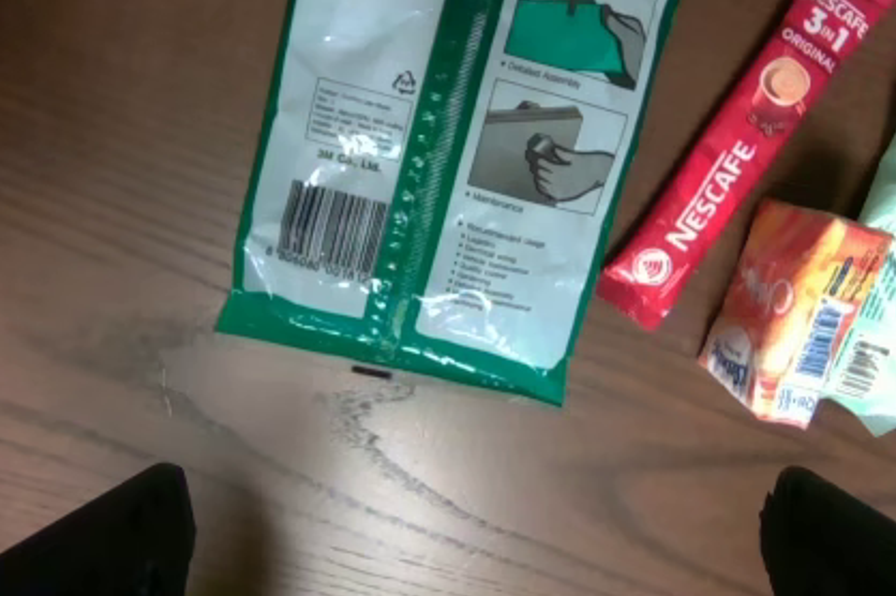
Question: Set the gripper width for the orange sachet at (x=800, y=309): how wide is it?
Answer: 4.6 centimetres.

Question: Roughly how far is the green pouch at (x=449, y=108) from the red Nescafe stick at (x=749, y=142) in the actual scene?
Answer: 11.4 centimetres.

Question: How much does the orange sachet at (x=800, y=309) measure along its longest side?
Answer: 7.2 centimetres.

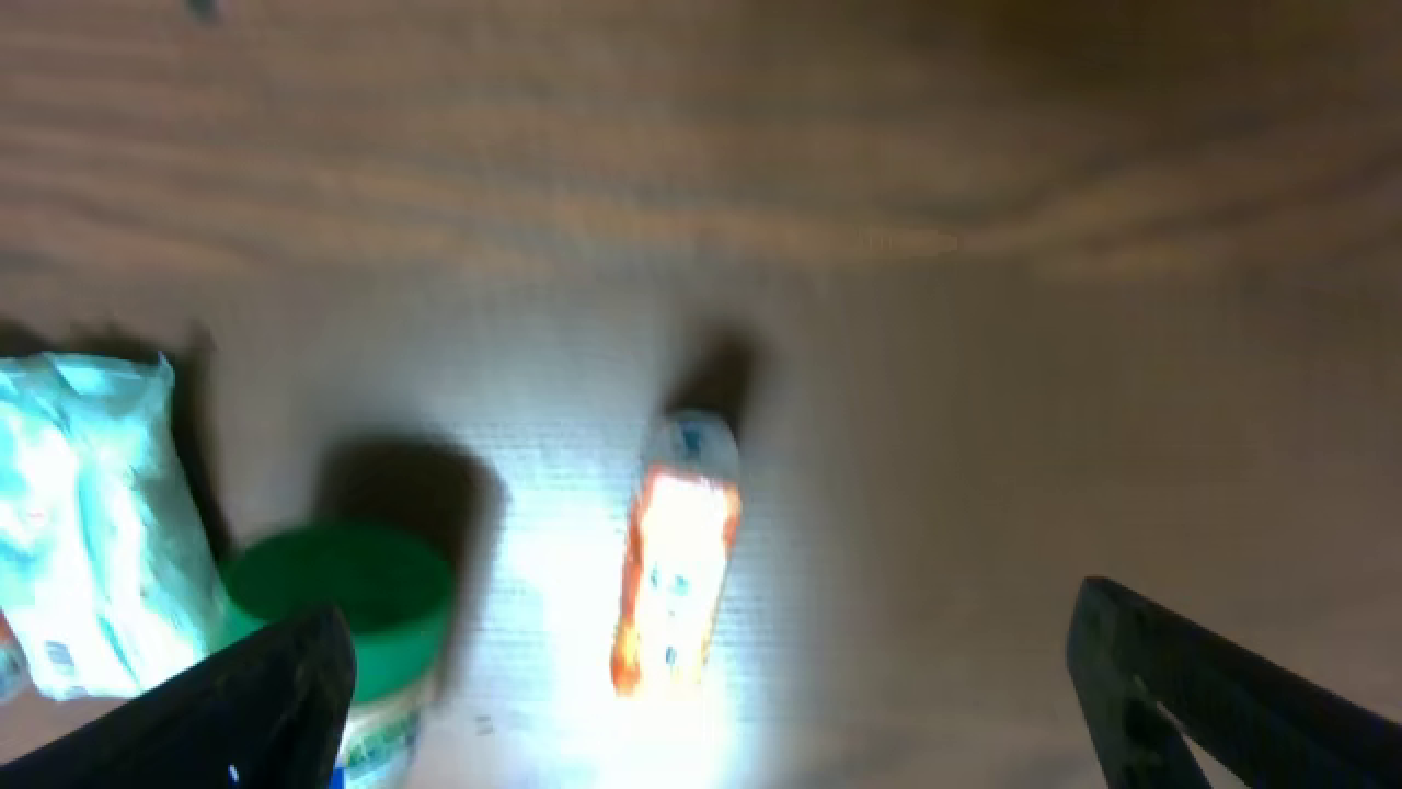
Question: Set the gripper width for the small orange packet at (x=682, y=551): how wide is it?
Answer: 3.0 centimetres.

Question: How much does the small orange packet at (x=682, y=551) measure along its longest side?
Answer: 8.7 centimetres.

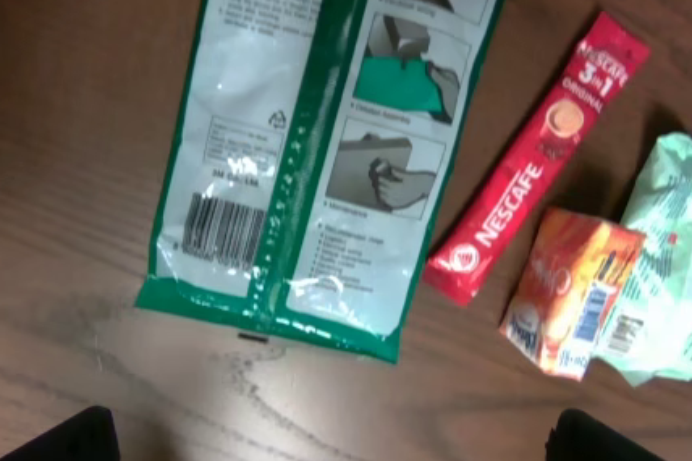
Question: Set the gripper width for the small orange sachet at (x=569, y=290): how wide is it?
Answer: 4.6 centimetres.

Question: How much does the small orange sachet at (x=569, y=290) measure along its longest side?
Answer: 7.3 centimetres.

